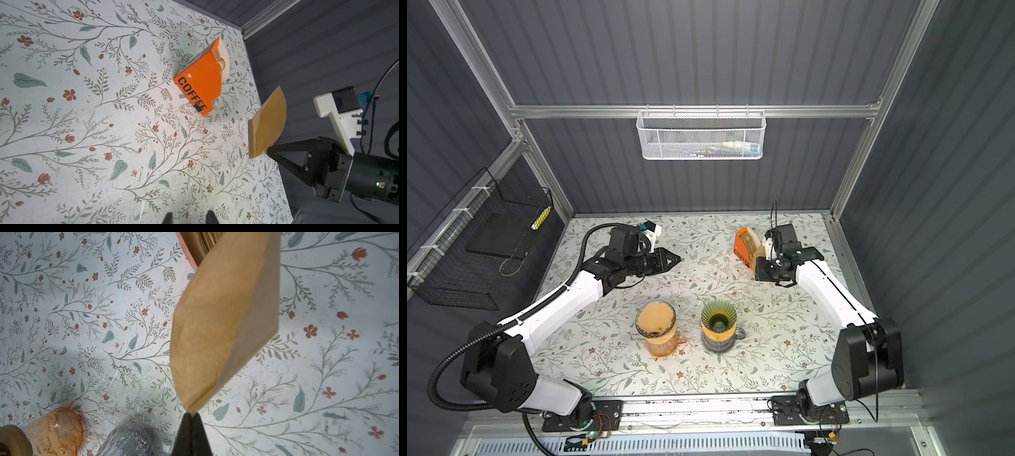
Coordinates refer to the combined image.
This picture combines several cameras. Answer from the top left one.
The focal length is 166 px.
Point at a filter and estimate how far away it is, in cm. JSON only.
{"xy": [268, 124], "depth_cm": 30.2}
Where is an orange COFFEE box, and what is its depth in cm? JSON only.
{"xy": [199, 86], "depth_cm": 35.5}
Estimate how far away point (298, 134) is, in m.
0.635
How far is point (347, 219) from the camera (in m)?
0.558
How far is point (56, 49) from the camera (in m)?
0.244
